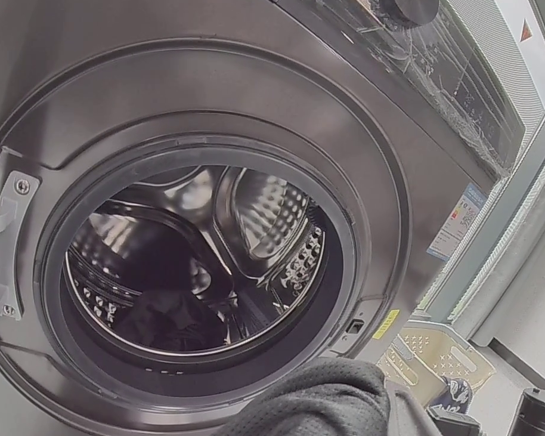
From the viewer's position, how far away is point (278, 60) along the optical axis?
0.22 m

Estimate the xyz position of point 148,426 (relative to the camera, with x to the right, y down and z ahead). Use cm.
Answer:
(-17.6, 26.1, 35.9)

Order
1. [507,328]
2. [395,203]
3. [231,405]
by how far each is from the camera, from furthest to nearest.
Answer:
1. [507,328]
2. [231,405]
3. [395,203]

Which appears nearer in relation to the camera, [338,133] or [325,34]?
[325,34]

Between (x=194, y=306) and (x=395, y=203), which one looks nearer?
(x=395, y=203)

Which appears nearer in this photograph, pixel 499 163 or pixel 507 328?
pixel 499 163

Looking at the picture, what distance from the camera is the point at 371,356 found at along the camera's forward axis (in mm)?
430

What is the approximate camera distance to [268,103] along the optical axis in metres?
0.24

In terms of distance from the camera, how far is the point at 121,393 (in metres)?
0.31

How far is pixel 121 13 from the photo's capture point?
0.570ft

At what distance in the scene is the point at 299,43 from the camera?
0.21 m

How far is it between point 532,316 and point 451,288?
66.3 centimetres

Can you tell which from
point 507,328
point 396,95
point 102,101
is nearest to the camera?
point 102,101

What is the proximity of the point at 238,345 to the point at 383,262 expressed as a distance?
9.50 inches

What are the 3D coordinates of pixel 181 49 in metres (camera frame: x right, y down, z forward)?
(-0.066, -0.111, 0.200)

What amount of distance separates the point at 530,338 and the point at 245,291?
2117 millimetres

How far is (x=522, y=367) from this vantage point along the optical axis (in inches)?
61.63

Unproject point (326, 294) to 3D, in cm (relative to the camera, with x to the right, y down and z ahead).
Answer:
(6.5, 9.6, 38.1)

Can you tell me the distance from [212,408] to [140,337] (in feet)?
0.45

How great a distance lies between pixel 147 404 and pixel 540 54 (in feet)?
7.16

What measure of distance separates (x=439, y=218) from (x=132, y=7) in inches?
14.37

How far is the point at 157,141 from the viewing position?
224 mm

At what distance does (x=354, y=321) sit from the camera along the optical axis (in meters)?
0.39
